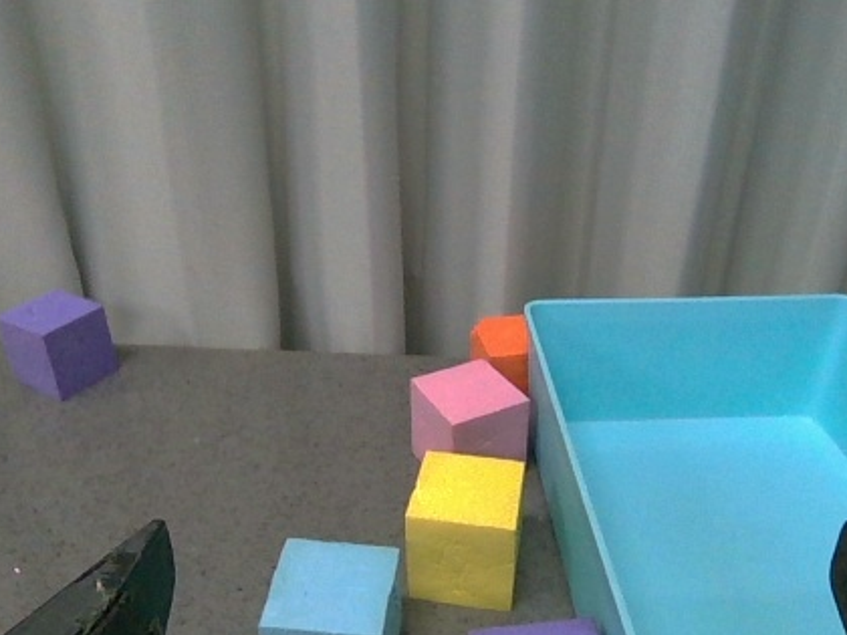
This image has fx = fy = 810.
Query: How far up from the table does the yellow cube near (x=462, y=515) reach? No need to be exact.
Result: 65 mm
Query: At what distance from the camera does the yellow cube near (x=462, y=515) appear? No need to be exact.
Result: 430 mm
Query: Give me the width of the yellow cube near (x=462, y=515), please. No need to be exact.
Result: 60 mm
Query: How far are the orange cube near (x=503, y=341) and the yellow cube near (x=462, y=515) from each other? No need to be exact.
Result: 199 mm
